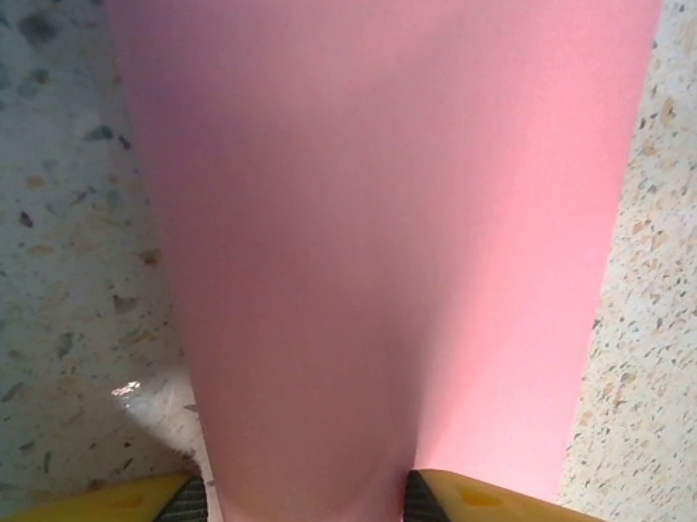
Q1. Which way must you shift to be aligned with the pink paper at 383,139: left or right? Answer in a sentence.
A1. Measured against the claw, the pink paper at 383,139 lies right.

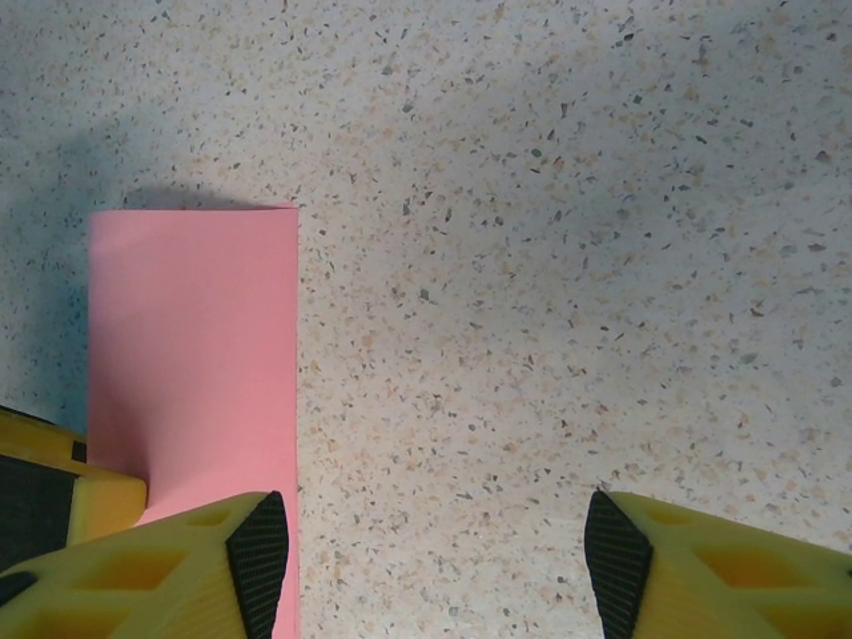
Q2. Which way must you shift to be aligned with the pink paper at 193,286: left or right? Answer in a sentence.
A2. Measured against the claw, the pink paper at 193,286 lies left.

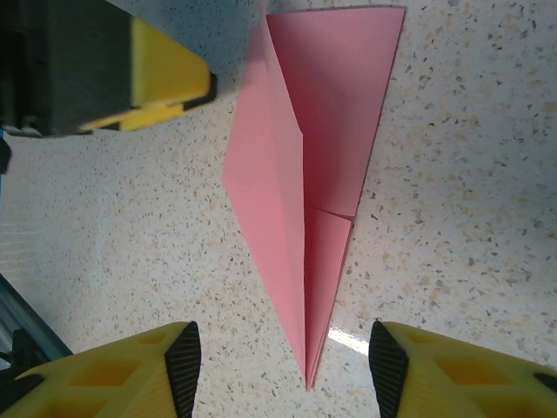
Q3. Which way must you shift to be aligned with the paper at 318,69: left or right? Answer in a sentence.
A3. Measured against the claw, the paper at 318,69 lies right.

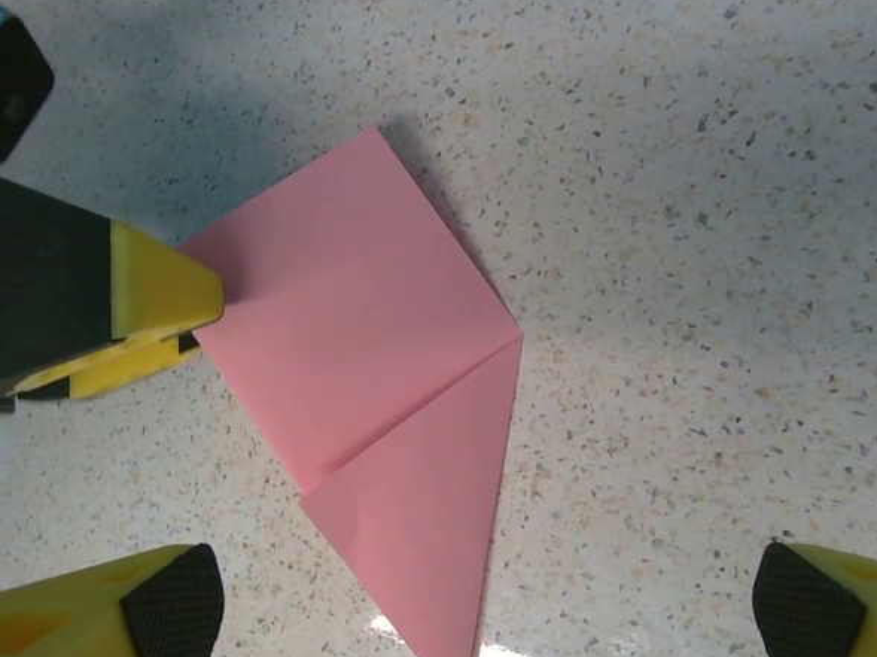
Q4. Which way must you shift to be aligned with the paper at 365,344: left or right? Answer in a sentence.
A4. Measured against the claw, the paper at 365,344 lies left.

